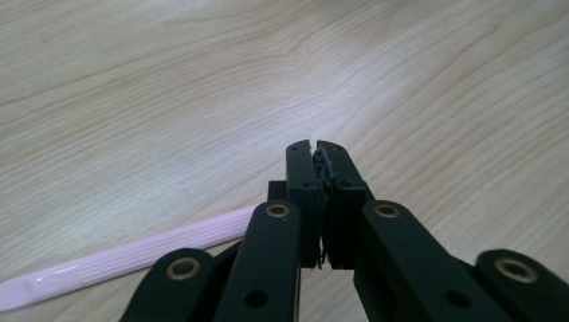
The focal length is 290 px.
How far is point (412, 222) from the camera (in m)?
0.069
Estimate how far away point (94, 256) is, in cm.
12.7
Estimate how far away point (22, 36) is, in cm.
14.6
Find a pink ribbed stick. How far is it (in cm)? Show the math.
Pixel: (134, 258)
Opposite edges: (125, 245), (132, 269)
Size in pixels = √((132 − 125)² + (269 − 245)²) = 25 px
Physical size ≈ 1.1 cm
Depth = focal length × physical size ÷ size in pixels = 290 × 1.1 ÷ 25 = 12.8 cm
